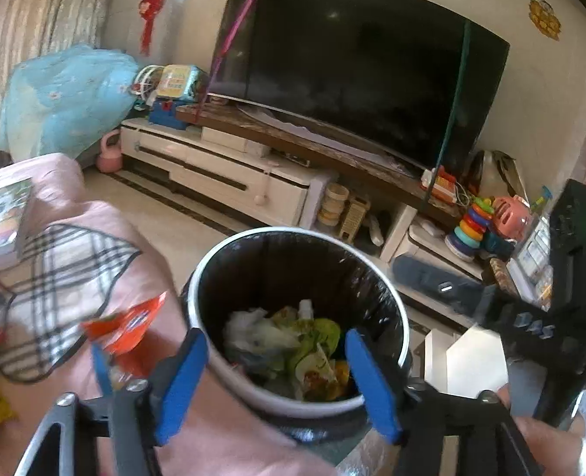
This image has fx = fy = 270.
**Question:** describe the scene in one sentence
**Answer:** A gripper with blue fingertips works beside a bed with a pink patterned cover, next to an open round container with crumpled items inside, with a TV and cluttered drawers behind.

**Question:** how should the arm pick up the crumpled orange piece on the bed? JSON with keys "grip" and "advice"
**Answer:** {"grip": "light pinch", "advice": "close gently on a raised edge and lift straight up so the cloth underneath isn't caught"}

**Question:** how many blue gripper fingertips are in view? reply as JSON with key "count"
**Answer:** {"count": 2}

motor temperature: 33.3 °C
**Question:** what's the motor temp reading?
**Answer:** 33.3 °C

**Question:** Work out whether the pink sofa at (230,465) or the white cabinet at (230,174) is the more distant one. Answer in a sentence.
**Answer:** Between the pink sofa at (230,465) and the white cabinet at (230,174), the object deeper in the scene is the white cabinet.

